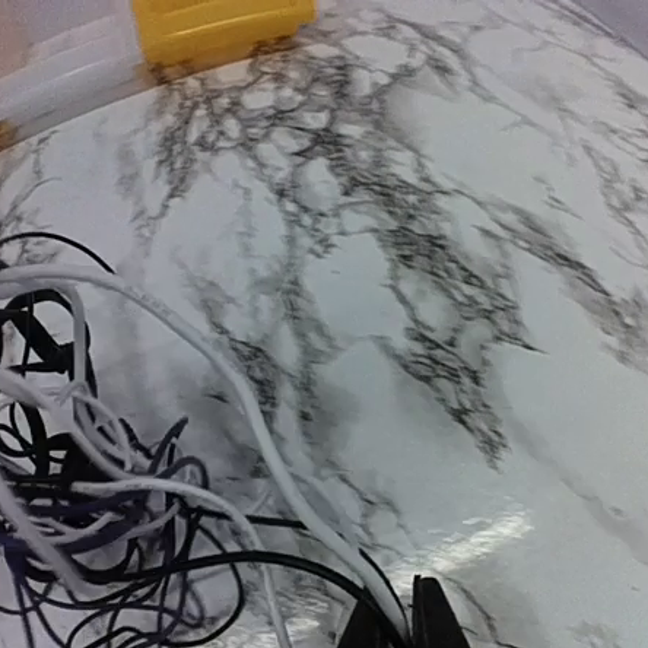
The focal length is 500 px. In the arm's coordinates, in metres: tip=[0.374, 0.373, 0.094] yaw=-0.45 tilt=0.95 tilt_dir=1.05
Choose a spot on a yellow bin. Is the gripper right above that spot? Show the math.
Yellow bin: pixel (197, 32)
Where the gripper would land: (380, 599)
Offset right in the image ≈ -0.125 m
Offset up in the image ≈ 0.306 m
Image right, in the arm's axes = (cos(yaw), sin(yaw)) = (cos(-0.45), sin(-0.45)) = (0.900, -0.435)
Image up, in the arm's axes = (-sin(yaw), cos(yaw)) = (0.435, 0.900)
Move = offset right × image right + offset up × image up = -0.125 × (0.900, -0.435) + 0.306 × (0.435, 0.900) = (0.021, 0.330) m
New position = tip + move = (0.374, 0.373) + (0.021, 0.330) = (0.395, 0.703) m
Distance to move = √(0.021² + 0.330²) = 0.331 m
Lined up (within 0.02 m)? 0.331 ≥ 0.02, so no
